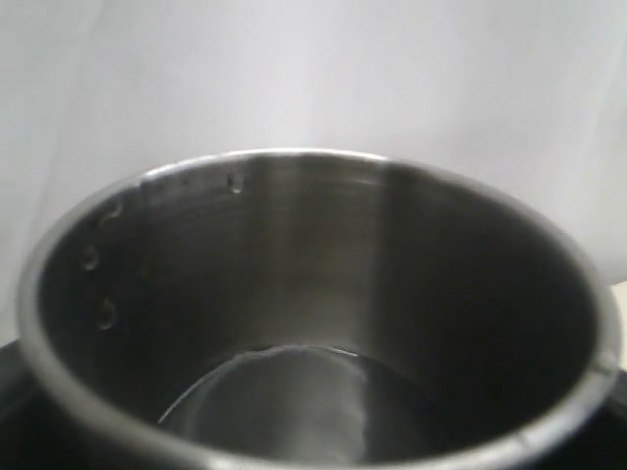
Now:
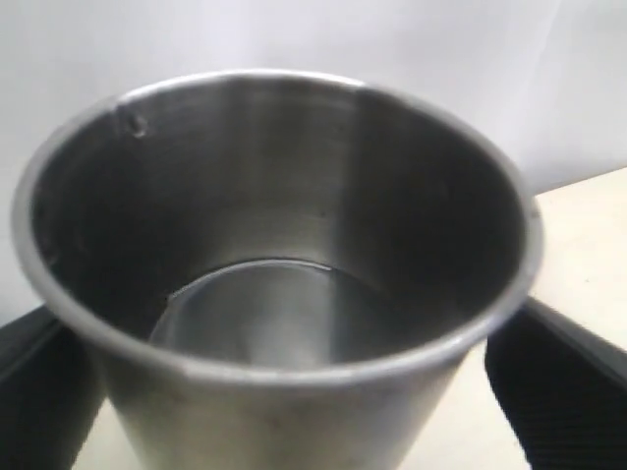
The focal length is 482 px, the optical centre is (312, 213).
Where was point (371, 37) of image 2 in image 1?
[430, 142]
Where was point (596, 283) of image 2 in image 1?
out of view
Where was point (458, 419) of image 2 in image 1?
out of view
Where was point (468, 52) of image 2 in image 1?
[520, 156]
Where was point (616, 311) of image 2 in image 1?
out of view
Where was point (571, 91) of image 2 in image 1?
[618, 193]
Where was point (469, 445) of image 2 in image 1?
out of view
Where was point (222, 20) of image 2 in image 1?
[292, 127]
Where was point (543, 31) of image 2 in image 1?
[590, 136]
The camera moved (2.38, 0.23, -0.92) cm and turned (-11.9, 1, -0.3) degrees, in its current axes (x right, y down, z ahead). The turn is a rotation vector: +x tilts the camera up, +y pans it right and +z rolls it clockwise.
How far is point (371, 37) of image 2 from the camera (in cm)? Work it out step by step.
Match in image 1: (430, 142)
Lens distortion: small
Without the rotation = (430, 142) rotated by (11.9, -1, 0.3) degrees = (428, 36)
Parallax in x = 428 - 371 = 57 px
Pixels from centre = 428 - 312 = 116 px
Depth = (focal length × move right - pixels from centre × move ahead) / parallax = (482 × 2.38 - 116 × (-0.92)) / 57 = (1147.16 - (-106.72)) / 57 = 1253.88 / 57 = 22.0 cm
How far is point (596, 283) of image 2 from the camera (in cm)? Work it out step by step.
Match in image 1: out of view, so can't triangulate
Estimated depth ≈ 28.3 cm
